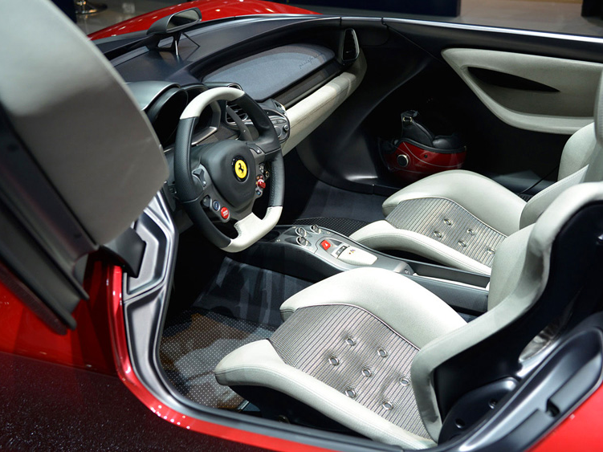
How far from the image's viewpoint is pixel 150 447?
101cm

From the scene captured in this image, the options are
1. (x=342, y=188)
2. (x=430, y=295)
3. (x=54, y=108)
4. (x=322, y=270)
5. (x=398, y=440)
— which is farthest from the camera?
(x=342, y=188)

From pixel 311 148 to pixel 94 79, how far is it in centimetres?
195

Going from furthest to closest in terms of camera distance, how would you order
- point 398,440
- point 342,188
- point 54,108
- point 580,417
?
point 342,188, point 398,440, point 580,417, point 54,108

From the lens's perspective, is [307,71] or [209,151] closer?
[209,151]

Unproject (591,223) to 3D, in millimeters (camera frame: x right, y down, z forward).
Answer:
(403, -3, 792)

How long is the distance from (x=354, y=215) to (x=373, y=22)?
30.4 inches

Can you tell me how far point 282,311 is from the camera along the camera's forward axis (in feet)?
5.08

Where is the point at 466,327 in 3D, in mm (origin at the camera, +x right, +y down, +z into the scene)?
(266, 164, 919)

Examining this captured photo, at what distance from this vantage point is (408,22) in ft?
6.97

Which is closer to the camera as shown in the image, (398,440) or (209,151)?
(398,440)

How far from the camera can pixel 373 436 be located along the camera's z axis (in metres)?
1.05

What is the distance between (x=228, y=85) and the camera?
1496 millimetres

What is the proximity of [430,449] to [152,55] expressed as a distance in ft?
4.54

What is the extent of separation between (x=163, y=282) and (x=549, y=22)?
19.3 ft

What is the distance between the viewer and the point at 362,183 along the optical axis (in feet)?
8.30

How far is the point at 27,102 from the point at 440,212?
1.55 m

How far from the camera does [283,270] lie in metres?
1.95

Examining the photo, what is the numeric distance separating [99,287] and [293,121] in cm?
105

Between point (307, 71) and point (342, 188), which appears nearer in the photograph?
point (307, 71)

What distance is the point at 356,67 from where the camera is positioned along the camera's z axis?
2.33m

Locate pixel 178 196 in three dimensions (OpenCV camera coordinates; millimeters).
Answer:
(-281, -68, 1322)

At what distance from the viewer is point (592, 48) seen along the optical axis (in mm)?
1854
